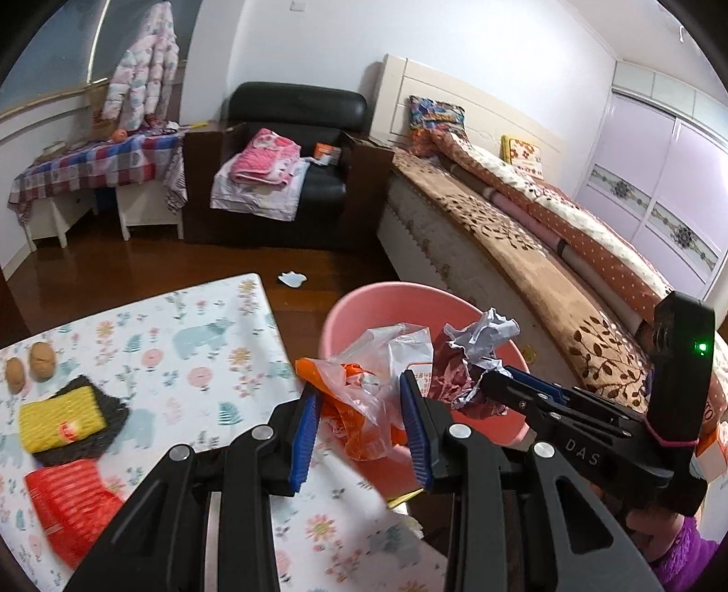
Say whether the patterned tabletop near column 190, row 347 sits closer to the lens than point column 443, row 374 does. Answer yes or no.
no
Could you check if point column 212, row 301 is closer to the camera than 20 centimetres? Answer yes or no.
no
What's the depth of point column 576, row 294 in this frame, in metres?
Somewhere near 0.504 metres.
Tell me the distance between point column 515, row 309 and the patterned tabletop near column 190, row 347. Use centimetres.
Roughly 58.8 centimetres in a straight line.
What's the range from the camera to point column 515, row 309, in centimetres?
Maybe 55.1 centimetres.
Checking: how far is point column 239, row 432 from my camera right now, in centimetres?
Its depth is about 18.9 centimetres.
